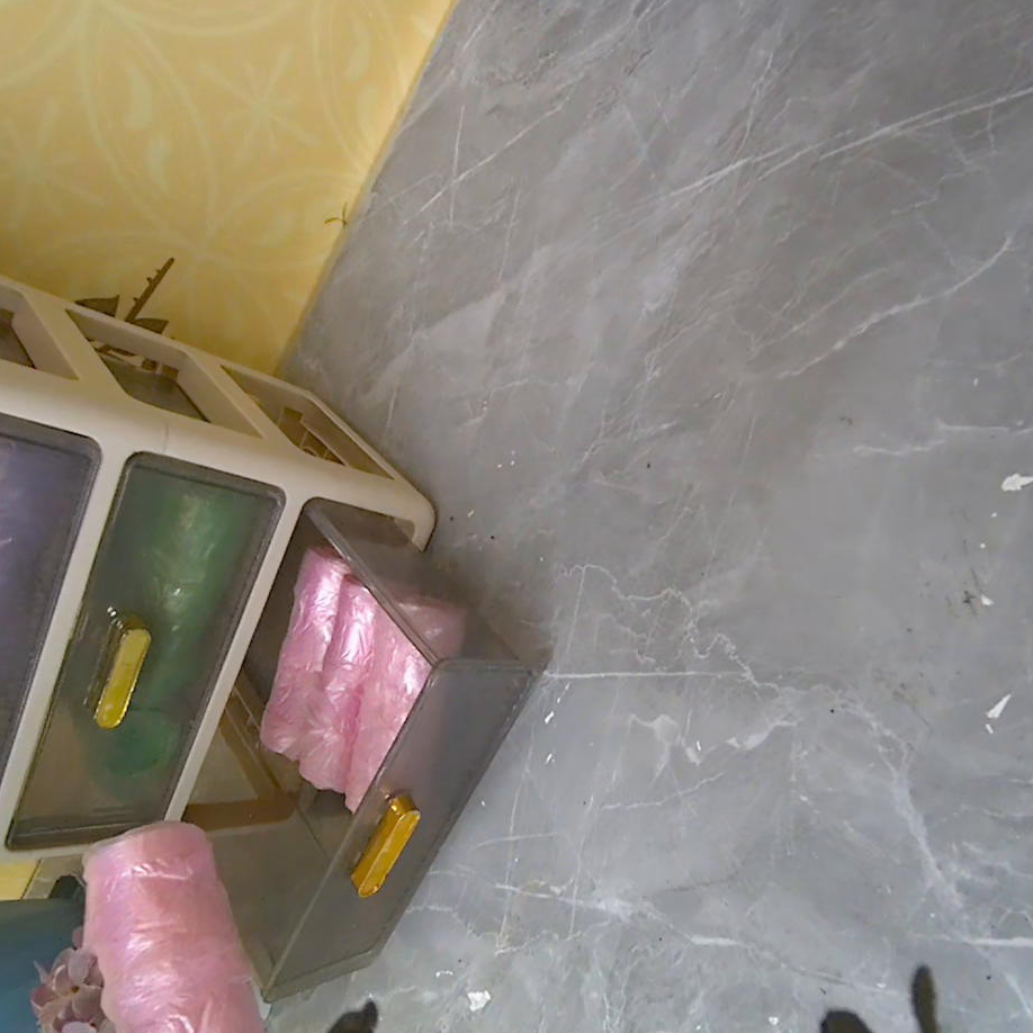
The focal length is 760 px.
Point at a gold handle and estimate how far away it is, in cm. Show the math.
Position in the image: (403, 816)
Opposite edges: (361, 896), (410, 798)
Apparent span = sqrt((410 - 361)**2 + (896 - 798)**2) = 110 px
True span ~ 5.1 cm
Depth = focal length * true span / apparent span = 760 * 5.1 / 110 = 35.2 cm
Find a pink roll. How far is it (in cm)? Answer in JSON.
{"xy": [163, 942], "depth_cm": 23.2}
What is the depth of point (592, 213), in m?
0.370
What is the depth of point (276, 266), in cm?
53.3
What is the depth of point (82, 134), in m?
0.434
